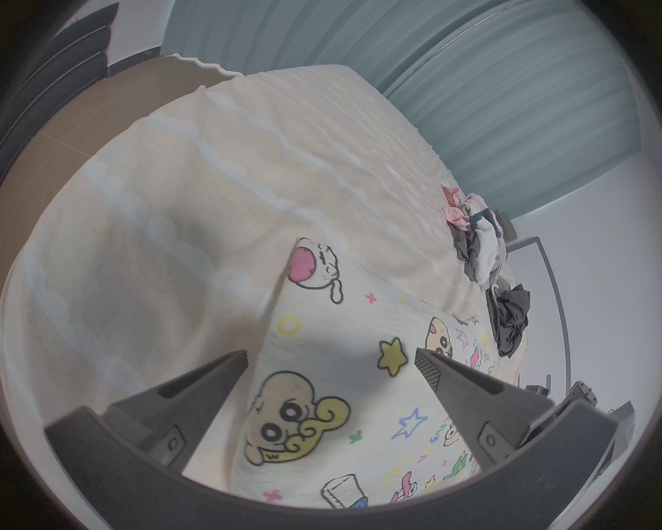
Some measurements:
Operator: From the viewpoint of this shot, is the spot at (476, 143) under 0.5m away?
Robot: nope
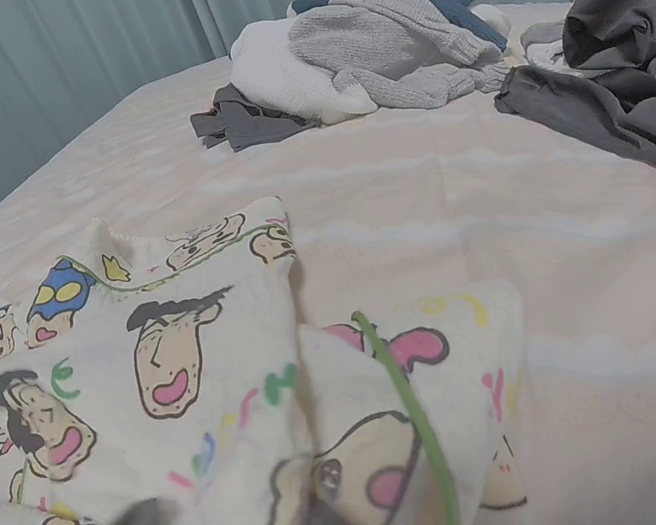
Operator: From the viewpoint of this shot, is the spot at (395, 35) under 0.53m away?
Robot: yep
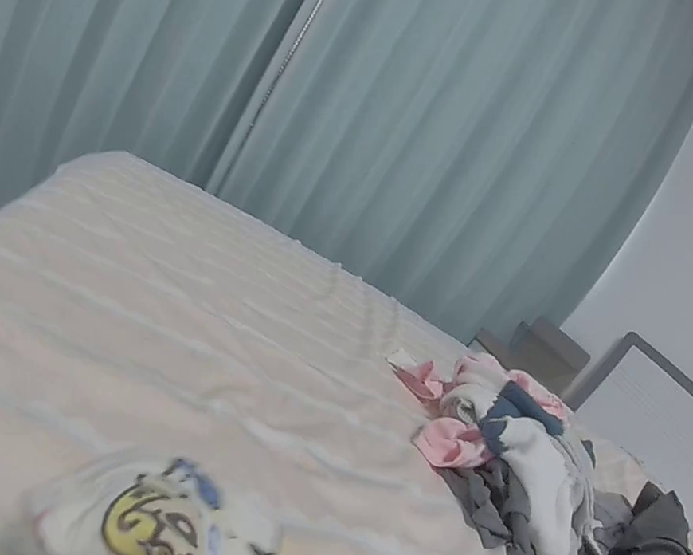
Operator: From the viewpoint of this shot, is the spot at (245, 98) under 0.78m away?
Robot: nope
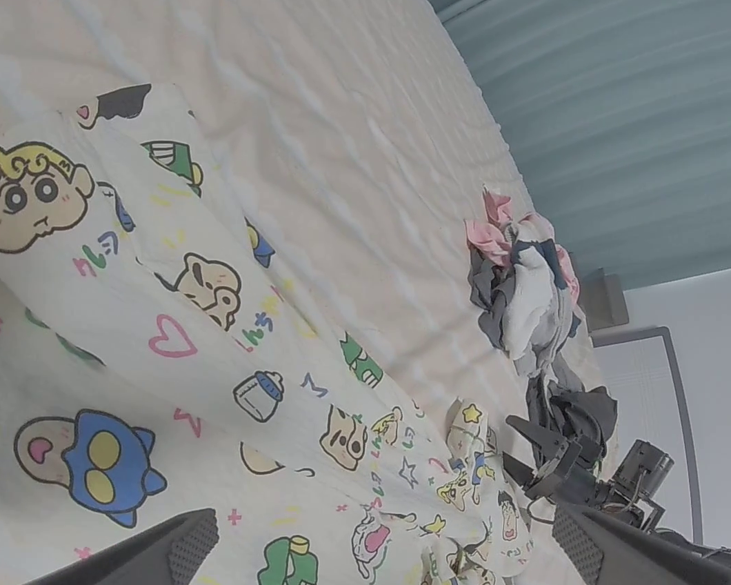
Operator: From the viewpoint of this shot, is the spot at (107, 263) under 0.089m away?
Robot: nope
